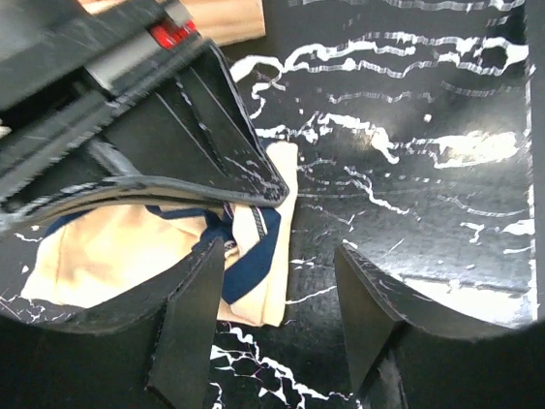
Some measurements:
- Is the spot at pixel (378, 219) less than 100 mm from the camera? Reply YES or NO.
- NO.
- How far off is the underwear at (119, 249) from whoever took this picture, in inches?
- 8.5 in.
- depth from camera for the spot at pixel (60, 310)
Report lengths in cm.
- 22.7 cm.
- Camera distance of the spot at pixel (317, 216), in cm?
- 21.1 cm.
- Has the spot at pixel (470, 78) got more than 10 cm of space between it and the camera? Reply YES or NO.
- YES.
